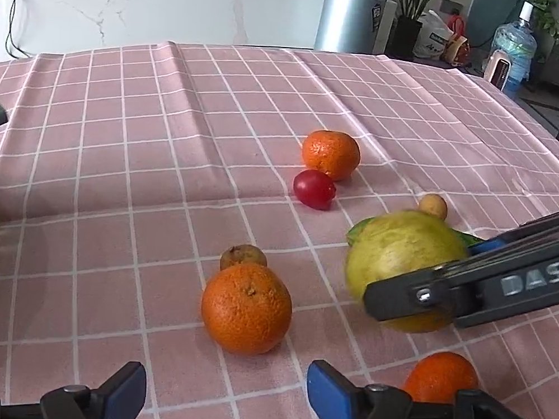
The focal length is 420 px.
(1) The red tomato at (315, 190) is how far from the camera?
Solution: 30 centimeters
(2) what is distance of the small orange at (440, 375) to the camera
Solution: 18 centimeters
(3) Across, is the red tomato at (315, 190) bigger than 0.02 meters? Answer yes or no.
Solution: yes
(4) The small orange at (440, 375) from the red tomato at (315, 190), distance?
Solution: 16 centimeters
